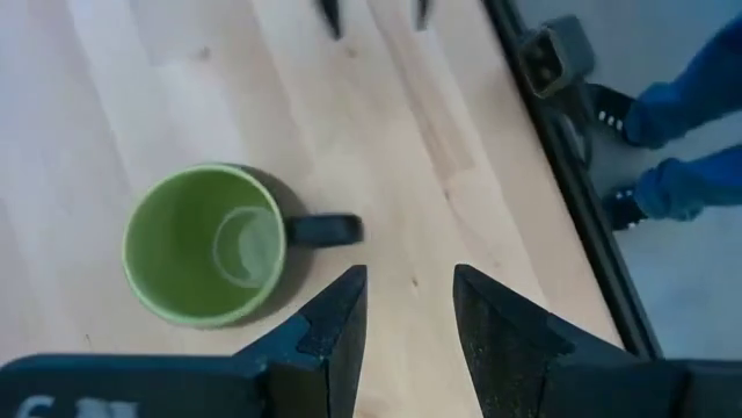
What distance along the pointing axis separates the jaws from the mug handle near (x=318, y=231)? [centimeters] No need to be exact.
16
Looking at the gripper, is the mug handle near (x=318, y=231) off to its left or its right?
left
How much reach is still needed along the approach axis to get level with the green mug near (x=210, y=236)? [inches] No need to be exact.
7
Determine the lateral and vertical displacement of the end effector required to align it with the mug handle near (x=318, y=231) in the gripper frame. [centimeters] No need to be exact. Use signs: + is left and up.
(5, -5)
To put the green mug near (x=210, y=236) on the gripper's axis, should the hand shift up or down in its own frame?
down
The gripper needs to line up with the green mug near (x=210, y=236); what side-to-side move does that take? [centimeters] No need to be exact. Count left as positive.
14
